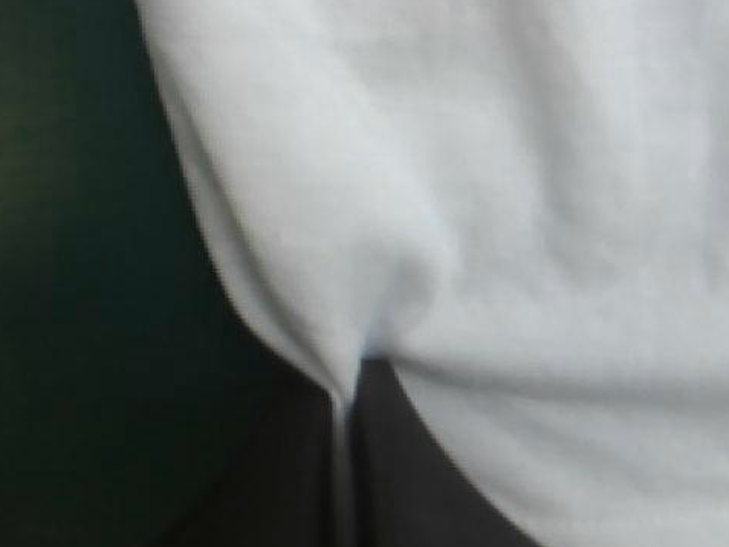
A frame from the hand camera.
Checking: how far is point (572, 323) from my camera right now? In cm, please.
Depth: 11.9 cm.
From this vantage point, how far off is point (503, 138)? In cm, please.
That's 11.1 cm.
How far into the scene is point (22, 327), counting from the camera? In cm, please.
The camera is 10.9 cm from point (22, 327).
